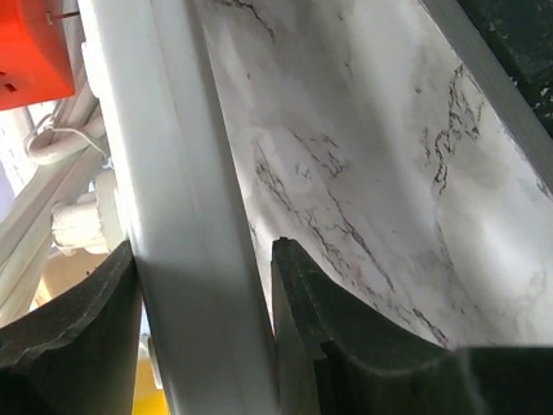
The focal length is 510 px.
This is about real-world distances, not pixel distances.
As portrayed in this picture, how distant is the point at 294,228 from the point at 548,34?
13.2 centimetres

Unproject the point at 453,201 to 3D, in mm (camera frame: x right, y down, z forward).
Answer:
(58, -2, 171)

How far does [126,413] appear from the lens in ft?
0.34

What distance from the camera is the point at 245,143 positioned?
24.6 centimetres

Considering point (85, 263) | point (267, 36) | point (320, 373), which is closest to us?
point (320, 373)

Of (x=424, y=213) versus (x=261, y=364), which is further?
(x=424, y=213)

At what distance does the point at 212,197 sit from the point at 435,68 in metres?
0.09

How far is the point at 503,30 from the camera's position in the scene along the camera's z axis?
15.5 cm

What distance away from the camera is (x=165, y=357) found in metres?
0.12

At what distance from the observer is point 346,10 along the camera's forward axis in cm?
17.4

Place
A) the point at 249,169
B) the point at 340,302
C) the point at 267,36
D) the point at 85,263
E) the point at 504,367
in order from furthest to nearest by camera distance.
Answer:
the point at 85,263
the point at 249,169
the point at 267,36
the point at 340,302
the point at 504,367

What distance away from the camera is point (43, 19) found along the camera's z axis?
0.16 m

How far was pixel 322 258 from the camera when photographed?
0.23 metres

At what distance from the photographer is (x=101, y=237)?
0.16 m

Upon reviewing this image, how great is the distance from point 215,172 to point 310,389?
0.200ft

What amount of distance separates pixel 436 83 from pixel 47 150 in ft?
0.49

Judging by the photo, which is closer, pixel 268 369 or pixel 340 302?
pixel 340 302

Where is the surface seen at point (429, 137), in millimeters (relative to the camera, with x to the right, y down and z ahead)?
(50, -23, 168)

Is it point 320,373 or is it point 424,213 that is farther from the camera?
point 424,213

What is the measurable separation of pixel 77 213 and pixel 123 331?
0.08 m

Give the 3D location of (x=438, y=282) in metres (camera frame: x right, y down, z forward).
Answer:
(0.058, 0.027, 0.188)

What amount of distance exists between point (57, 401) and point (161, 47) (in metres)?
0.09

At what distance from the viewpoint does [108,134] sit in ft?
0.40
